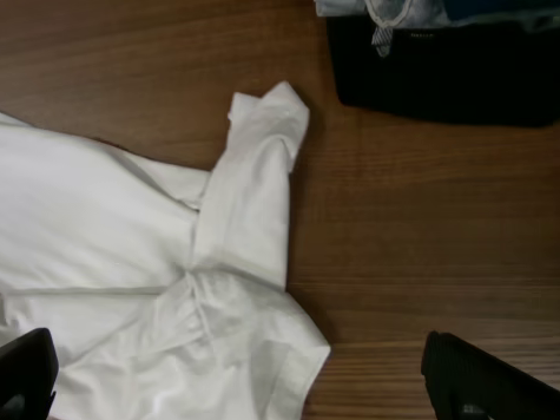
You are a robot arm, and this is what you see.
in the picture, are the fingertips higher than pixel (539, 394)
yes

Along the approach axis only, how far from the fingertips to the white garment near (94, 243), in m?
0.215 m

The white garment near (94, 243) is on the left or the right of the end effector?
left

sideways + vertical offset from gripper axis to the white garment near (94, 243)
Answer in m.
left: 0.133 m, down: 0.093 m

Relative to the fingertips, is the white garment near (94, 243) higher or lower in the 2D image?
higher

